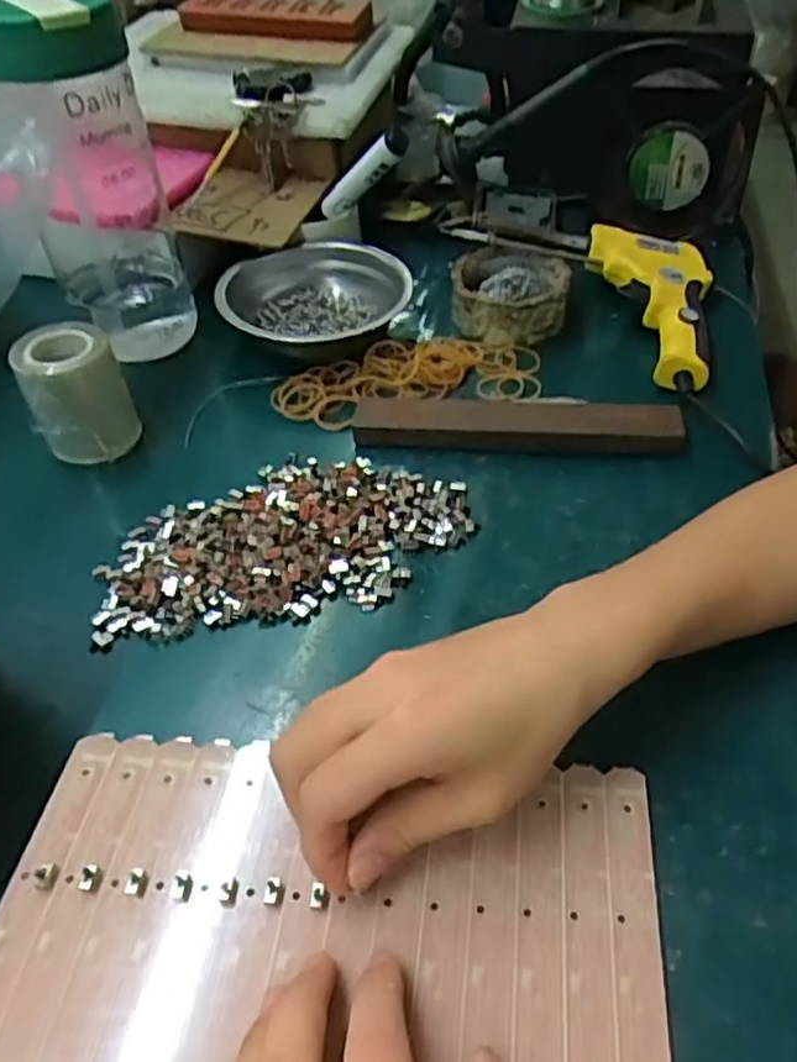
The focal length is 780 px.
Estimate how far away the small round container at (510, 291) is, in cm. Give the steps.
Edges: (451, 297), (569, 297)
Real size ≈ 8.4 cm
Size in the image = 569 − 451 = 118 px
Depth = focal length × real size ÷ size in the image = 780 × 8.4 ÷ 118 = 55.5 cm
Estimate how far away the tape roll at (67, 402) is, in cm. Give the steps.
Edges: (45, 325), (105, 463)
Real size ≈ 8.7 cm
Size in the image = √((105 − 45)² + (463 − 325)²) = 150 px
Depth = focal length × real size ÷ size in the image = 780 × 8.7 ÷ 150 = 45.2 cm
